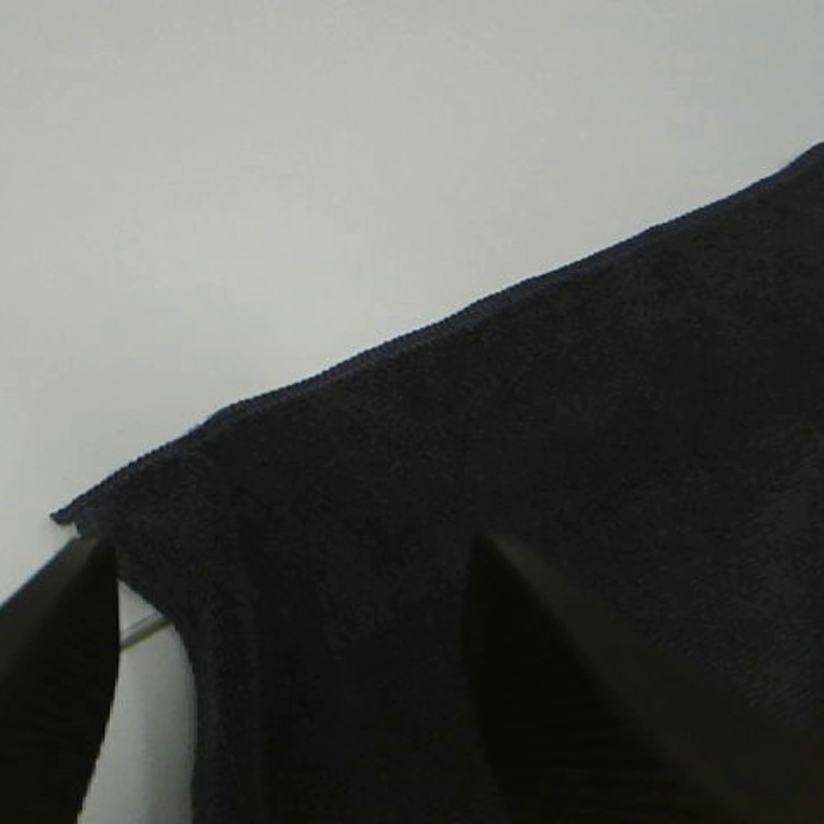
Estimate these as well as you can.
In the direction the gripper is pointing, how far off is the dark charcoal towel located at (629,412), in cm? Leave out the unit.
9.3
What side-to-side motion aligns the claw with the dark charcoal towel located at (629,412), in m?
0.086 right
